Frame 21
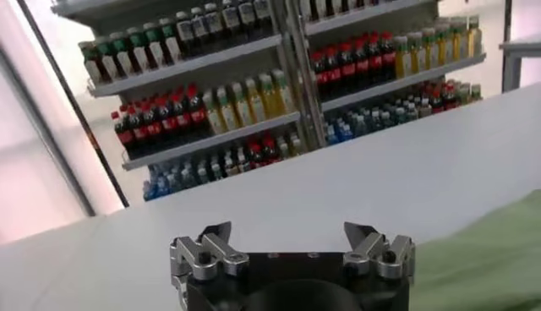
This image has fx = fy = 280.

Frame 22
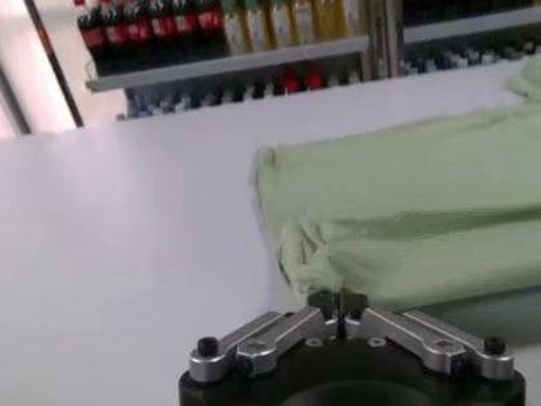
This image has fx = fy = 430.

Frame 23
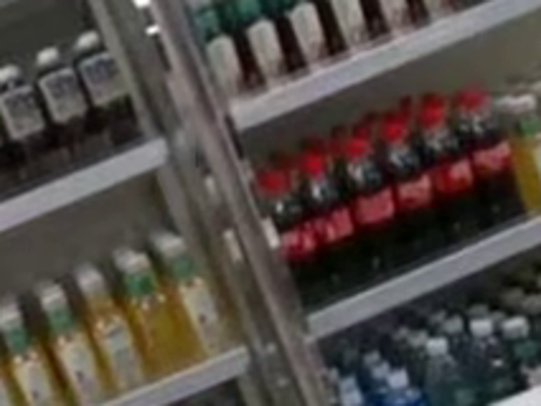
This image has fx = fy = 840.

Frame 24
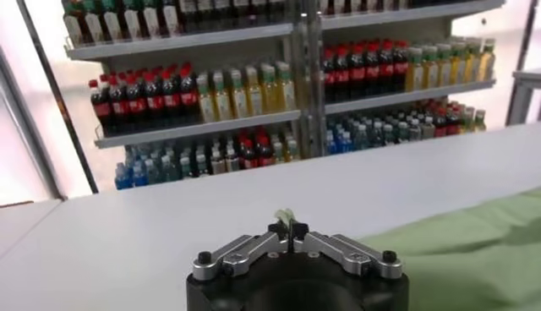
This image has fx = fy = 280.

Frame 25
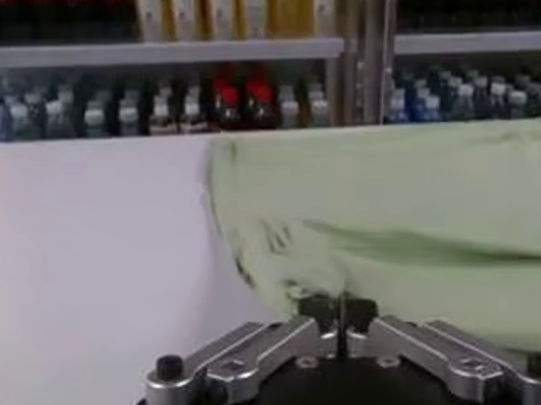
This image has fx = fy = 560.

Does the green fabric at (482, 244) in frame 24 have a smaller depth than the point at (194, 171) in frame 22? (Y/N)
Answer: Y
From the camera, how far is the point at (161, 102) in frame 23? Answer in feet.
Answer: 4.3
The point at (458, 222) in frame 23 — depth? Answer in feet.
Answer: 4.9
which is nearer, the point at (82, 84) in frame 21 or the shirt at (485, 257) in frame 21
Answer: shirt at (485, 257) in frame 21
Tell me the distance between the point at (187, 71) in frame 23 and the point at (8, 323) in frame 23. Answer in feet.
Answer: 1.5
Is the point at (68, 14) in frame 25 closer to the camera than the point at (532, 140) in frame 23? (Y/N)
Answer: Y
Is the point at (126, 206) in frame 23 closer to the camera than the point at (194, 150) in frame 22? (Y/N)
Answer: N
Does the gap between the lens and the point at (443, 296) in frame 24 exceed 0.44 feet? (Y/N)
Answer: Y
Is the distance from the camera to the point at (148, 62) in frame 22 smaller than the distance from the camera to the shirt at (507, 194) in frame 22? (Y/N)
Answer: N
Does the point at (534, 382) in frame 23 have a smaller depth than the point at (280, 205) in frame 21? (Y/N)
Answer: N
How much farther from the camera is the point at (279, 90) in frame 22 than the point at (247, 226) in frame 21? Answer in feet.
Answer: 3.3
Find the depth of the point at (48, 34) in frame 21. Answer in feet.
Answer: 5.2
